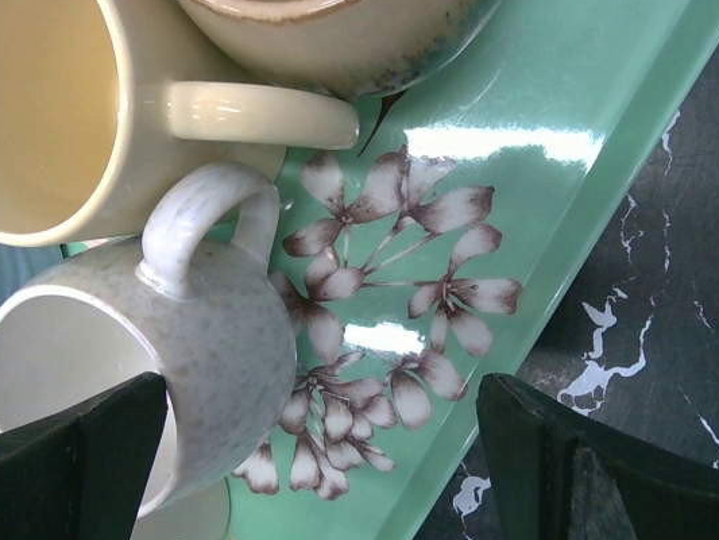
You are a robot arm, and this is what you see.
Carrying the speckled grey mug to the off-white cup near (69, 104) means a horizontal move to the left in the frame.
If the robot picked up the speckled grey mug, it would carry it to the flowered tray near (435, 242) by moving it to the right in the frame.
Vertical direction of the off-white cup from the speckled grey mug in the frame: up
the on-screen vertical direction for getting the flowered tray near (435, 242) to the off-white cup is up
